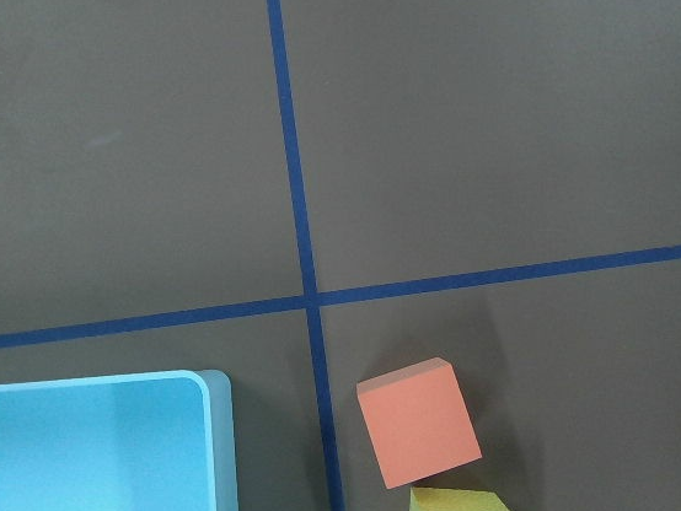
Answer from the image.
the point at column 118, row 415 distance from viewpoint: 0.443m
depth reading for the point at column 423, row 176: 0.443m
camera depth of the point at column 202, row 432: 0.435m
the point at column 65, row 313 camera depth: 0.455m
